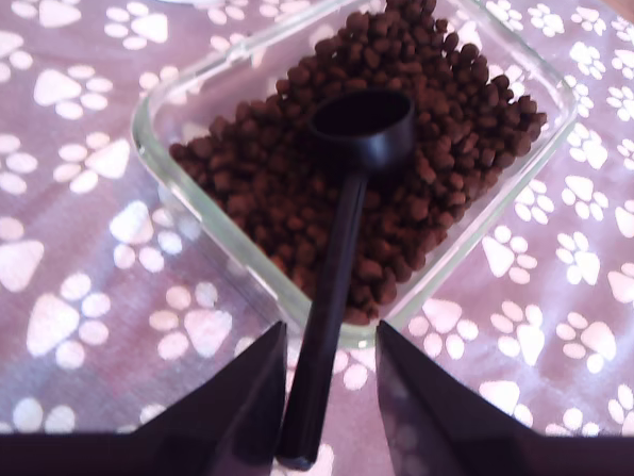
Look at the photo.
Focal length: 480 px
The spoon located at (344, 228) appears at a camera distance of 16.2 cm.
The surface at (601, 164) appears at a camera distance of 31.2 cm.
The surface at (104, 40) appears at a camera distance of 24.4 cm.
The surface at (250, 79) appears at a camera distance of 19.7 cm.
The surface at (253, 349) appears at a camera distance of 11.1 cm.
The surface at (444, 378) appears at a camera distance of 9.8 cm.
